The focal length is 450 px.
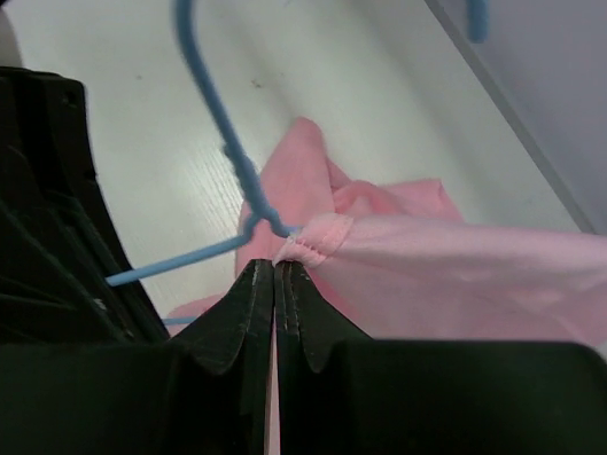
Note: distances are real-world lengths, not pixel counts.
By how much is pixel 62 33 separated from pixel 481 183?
0.537 metres

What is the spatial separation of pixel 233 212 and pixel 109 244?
0.317 metres

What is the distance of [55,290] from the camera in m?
0.158

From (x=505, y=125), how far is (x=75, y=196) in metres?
0.579

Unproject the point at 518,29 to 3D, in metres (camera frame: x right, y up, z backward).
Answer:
(0.272, 0.252, -0.575)

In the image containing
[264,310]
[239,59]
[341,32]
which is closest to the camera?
[264,310]

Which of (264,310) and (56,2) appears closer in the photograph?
(264,310)

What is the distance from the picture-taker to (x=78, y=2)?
51.0cm

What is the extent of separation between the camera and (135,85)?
502 mm

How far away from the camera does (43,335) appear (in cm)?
16.3

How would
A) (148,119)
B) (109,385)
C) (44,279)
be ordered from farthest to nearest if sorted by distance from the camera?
1. (148,119)
2. (44,279)
3. (109,385)

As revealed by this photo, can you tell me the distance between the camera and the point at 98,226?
176mm

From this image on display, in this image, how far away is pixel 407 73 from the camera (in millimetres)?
594

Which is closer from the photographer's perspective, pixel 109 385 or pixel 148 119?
pixel 109 385

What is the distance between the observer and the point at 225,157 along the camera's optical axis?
0.505 metres

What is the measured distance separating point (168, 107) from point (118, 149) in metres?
0.075

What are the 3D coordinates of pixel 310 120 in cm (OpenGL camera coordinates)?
(0.8, 12.9, -54.2)

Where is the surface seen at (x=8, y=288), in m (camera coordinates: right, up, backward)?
(-0.107, -0.022, -0.157)

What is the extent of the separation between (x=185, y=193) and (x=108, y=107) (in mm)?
133

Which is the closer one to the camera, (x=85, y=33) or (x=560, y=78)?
(x=85, y=33)

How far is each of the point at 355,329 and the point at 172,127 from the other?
18.06 inches

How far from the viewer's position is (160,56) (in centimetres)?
51.8

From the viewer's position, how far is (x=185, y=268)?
46.4 centimetres
